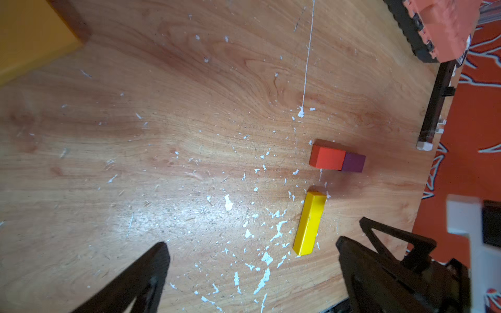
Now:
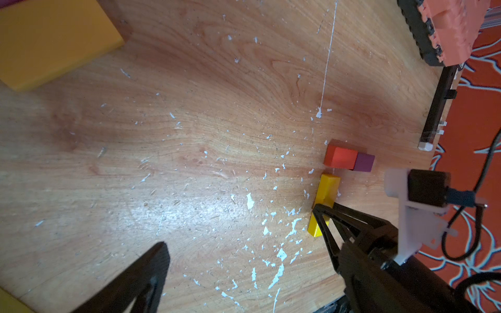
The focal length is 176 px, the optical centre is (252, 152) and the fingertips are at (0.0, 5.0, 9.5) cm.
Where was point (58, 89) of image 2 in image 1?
[16, 90]
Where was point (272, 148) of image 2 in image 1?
[251, 149]
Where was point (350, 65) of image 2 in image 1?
[333, 63]
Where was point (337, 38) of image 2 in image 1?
[317, 36]
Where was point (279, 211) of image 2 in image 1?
[262, 213]
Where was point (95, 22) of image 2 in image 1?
[45, 23]
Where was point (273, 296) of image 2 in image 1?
[259, 301]
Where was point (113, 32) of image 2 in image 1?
[68, 34]
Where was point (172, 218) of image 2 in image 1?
[143, 220]
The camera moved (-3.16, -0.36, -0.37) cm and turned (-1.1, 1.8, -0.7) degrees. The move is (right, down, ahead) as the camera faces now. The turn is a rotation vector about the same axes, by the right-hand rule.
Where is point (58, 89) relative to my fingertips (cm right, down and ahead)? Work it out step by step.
In image 1: (16, 90)
Lens distortion: small
Without the rotation = (16, 90) rotated by (1.1, -1.8, 0.7) degrees = (-1, 80)
Shift in x = -1 - 58 = -59 px
Pixels from centre = -1 - 252 = -253 px
Depth = (focal length * move right - pixels from centre * move ahead) / shift = (176 * (-3.16) - (-253) * (-0.37)) / (-59) = (-556.16 - 93.61) / (-59) = -649.77 / (-59) = 11.0 cm
Right of the camera ≈ -12.2 cm
Down from the camera ≈ -3.7 cm
From the fingertips = (right, down, depth) - fingertips = (-12.2, -3.7, 11.0) - (0.0, 5.0, 9.5) = (-12.2, -8.7, 1.5) cm
Between the fingers? no
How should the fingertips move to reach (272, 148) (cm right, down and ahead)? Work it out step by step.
In image 1: (251, 149)
Lens distortion: small
Without the rotation = (251, 149) rotated by (1.1, -1.8, 0.7) degrees = (246, 146)
Shift in x = 246 - 272 = -26 px
Pixels from centre = 246 - 252 = -6 px
Depth = (focal length * move right - pixels from centre * move ahead) / shift = (176 * (-3.16) - (-6) * (-0.37)) / (-26) = (-556.16 - 2.22) / (-26) = -558.38 / (-26) = 21.5 cm
Right of the camera = (x - centre x) * depth / focal length = (272 - 252) * 21.5 / 176 = 2.4 cm
Down from the camera = (y - centre y) * depth / focal length = (148 - 152) * 21.5 / 176 = -0.5 cm
From the fingertips = (right, down, depth) - fingertips = (2.4, -0.5, 21.5) - (0.0, 5.0, 9.5) = (2.4, -5.5, 12.0) cm
Between the fingers? no
